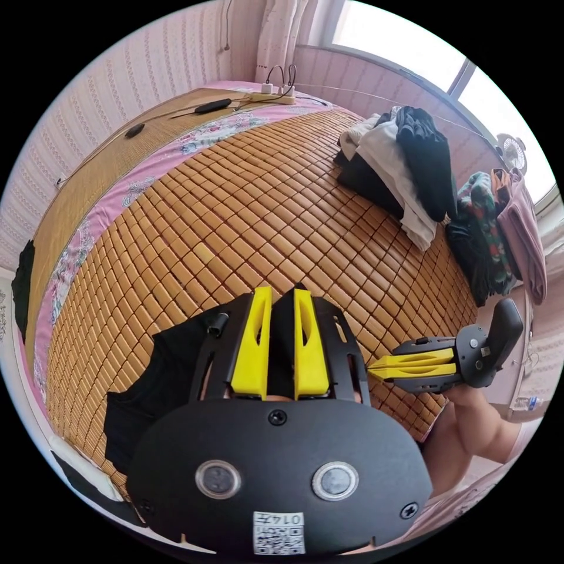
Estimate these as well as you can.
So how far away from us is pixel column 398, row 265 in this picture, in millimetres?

294mm

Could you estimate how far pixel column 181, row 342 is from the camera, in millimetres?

219mm

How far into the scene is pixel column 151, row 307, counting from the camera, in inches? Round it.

9in

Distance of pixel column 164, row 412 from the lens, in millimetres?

182mm

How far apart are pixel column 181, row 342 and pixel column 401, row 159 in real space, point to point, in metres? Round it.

0.52m

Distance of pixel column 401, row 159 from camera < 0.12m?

No

